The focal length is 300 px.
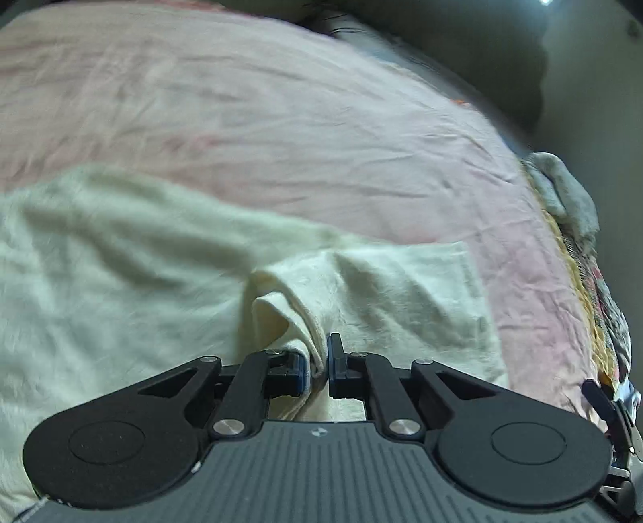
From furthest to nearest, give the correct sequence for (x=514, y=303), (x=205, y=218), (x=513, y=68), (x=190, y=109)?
(x=513, y=68)
(x=514, y=303)
(x=190, y=109)
(x=205, y=218)

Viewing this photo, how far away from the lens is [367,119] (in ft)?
1.11

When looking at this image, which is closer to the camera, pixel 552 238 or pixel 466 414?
pixel 466 414

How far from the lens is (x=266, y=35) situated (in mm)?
350

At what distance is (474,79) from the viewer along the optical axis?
45.58 inches

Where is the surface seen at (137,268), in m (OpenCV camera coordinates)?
(-0.094, 0.000, 0.135)

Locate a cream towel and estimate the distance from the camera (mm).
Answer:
(140, 281), 135 mm

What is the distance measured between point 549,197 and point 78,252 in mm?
1047

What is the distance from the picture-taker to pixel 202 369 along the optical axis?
0.09m

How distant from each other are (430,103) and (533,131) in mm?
1680

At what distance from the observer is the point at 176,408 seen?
0.204 ft

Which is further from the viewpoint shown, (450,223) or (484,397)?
(450,223)

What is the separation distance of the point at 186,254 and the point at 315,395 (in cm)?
9.8

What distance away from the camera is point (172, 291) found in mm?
141

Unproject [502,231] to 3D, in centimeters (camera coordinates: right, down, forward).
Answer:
(27.2, -5.4, 37.6)

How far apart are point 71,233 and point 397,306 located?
0.660 ft

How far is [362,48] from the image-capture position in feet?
2.17

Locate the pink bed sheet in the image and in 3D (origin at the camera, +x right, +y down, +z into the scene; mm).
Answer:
[281, 120], at (-35, -141, 260)

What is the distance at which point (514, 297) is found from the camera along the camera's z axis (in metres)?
0.31
